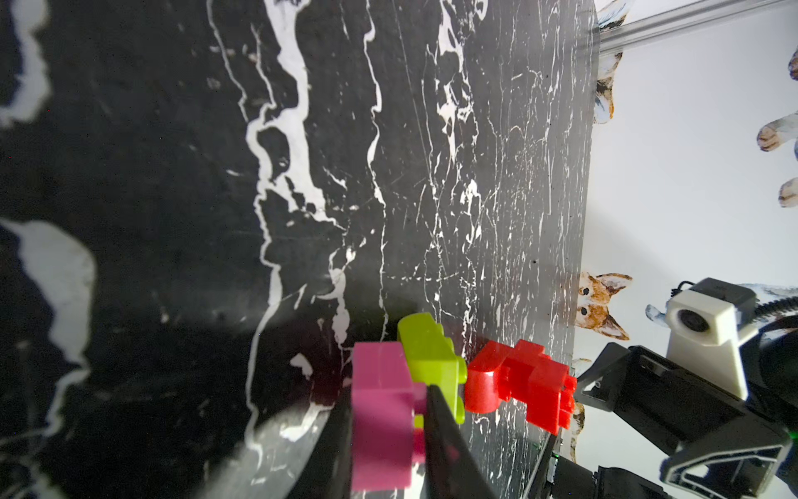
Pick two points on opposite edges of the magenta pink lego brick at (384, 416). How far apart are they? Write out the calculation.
True size ≈ 1.8 cm
Opposite edges: (353, 416), (413, 416)
Size in pixels = 413 - 353 = 60 px
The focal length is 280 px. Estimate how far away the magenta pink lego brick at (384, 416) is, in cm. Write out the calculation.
Depth = focal length × true size / size in pixels = 280 × 1.8 / 60 = 8.4 cm
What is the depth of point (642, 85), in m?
0.609
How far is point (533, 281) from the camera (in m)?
0.327
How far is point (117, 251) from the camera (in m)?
0.060
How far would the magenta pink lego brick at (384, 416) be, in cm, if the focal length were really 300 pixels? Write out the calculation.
Depth = focal length × true size / size in pixels = 300 × 1.8 / 60 = 9.0 cm
